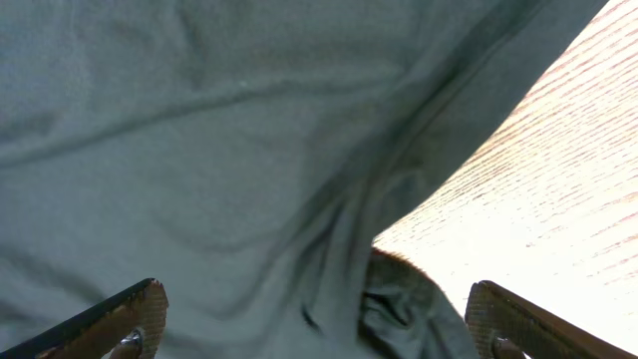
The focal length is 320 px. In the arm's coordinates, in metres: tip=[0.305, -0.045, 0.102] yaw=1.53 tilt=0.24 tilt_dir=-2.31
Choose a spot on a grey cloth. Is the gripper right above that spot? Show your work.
Grey cloth: at (231, 131)
Spot straight below the gripper: (350, 185)
Error right in the image ~ -0.078 m
Error up in the image ~ 0.031 m
Image right, in the arm's axes = (cos(yaw), sin(yaw)) = (cos(1.53), sin(1.53)) = (0.041, 0.999)
Image up, in the arm's axes = (-sin(yaw), cos(yaw)) = (-0.999, 0.041)
Move = error right * image right + error up * image up = -0.078 * (0.041, 0.999) + 0.031 * (-0.999, 0.041) = (-0.034, -0.077) m
Target = tip + move = (0.305, -0.045) + (-0.034, -0.077) = (0.271, -0.122) m
Distance to move = sqrt((-0.034)**2 + (-0.077)**2) = 0.084 m
Lined up (within 0.02 m)? 0.084 >= 0.02, so no
